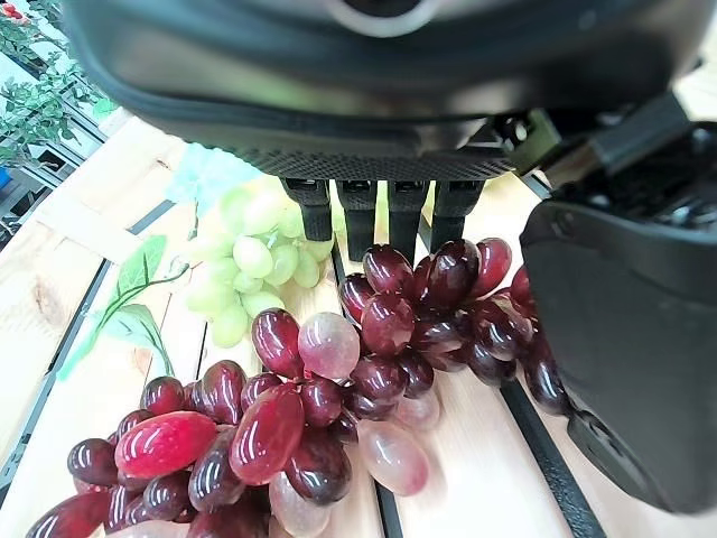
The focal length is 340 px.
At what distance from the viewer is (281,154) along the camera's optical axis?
2.99 inches

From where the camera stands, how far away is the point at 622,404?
7.1cm

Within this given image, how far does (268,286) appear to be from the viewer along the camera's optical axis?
225mm

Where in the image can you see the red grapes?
(335, 392)

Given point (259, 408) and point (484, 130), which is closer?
point (484, 130)

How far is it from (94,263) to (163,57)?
0.415m

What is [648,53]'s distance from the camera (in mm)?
44

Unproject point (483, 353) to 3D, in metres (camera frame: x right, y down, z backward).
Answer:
(0.038, 0.026, -0.120)

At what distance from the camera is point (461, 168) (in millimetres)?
81

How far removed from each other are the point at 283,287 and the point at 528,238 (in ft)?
0.624

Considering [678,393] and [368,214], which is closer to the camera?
[678,393]

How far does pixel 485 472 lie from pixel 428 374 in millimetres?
42

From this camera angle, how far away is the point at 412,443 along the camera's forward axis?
0.128 m

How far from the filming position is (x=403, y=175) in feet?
0.284

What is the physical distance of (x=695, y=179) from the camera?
0.050 m

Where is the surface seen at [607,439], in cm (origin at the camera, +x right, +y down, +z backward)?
(5.9, 4.1, -8.5)

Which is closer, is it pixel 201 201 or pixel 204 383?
pixel 204 383

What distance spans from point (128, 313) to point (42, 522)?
9.15 inches
